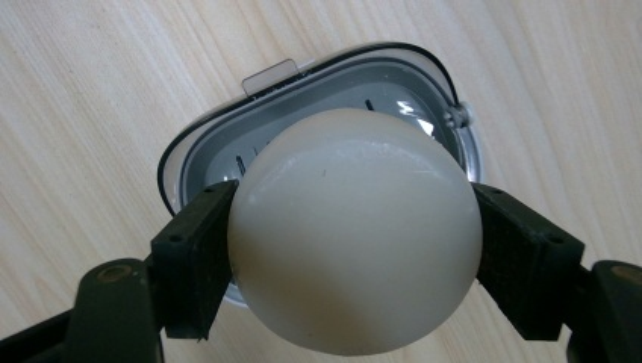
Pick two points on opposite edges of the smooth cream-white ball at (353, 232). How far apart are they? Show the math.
Actual size ≈ 6.3 cm
Edges: (229, 232), (480, 232)
Size in pixels = 480 − 229 = 251 px
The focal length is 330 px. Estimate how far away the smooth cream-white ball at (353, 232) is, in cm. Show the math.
Depth = focal length × actual size ÷ size in pixels = 330 × 6.3 ÷ 251 = 8.3 cm
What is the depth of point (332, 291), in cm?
8.0
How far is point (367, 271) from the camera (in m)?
0.08
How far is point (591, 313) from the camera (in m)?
0.06
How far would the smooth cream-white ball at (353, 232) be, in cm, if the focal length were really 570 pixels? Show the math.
Depth = focal length × actual size ÷ size in pixels = 570 × 6.3 ÷ 251 = 14.3 cm
